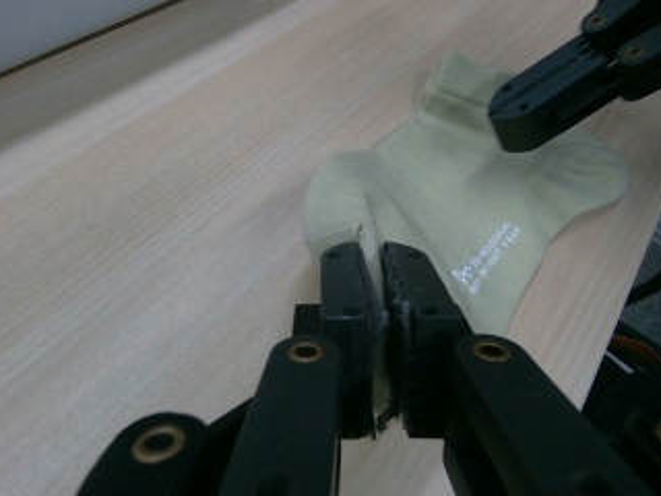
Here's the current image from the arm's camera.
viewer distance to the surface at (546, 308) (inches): 6.6
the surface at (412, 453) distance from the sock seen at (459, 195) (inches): 3.9
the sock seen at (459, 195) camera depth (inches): 7.0
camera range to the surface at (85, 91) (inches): 6.9
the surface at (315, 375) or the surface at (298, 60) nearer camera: surface at (315, 375)
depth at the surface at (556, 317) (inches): 6.6
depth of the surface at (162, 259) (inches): 5.8
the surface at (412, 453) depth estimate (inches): 5.1
